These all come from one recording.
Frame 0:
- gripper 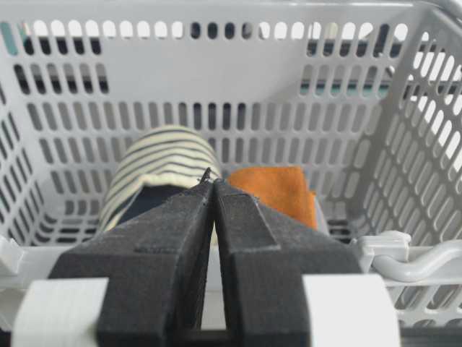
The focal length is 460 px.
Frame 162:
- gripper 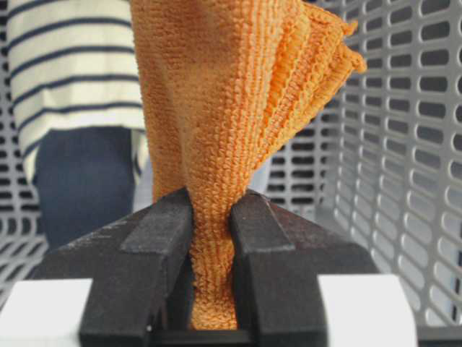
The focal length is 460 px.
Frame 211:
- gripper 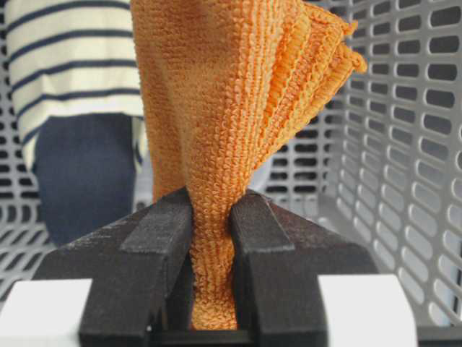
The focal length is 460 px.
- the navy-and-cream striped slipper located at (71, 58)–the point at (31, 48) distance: 2.9cm.
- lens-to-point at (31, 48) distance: 29.1cm.
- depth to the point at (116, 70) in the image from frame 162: 29.2cm.
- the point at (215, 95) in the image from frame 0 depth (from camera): 42.9cm.
